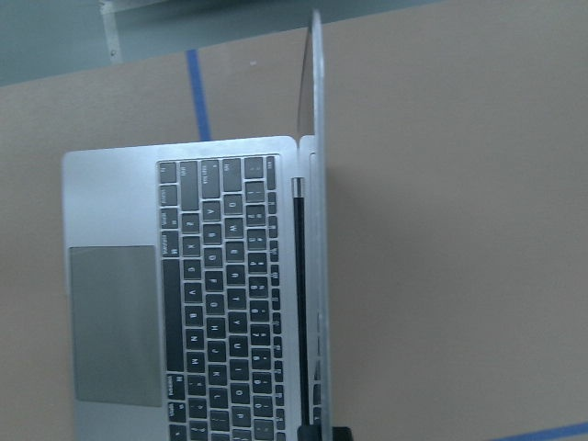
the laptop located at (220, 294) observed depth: 0.362 m
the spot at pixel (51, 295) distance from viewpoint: 0.389 m
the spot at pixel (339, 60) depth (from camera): 0.389 m
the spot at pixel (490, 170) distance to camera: 0.385 m
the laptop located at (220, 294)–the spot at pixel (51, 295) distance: 0.161 m
